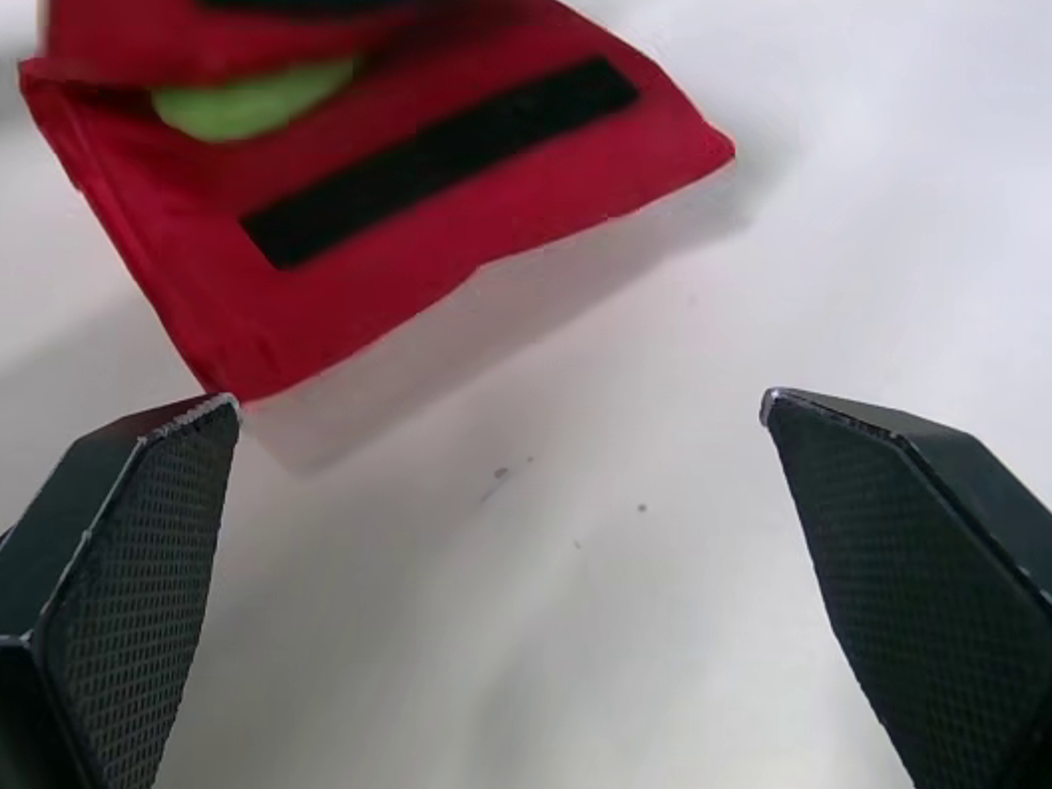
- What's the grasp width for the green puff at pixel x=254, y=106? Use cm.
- Just about 1.5 cm.
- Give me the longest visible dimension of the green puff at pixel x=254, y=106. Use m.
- Estimated 0.054 m.
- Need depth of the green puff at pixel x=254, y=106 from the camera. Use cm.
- The depth is 22.9 cm.
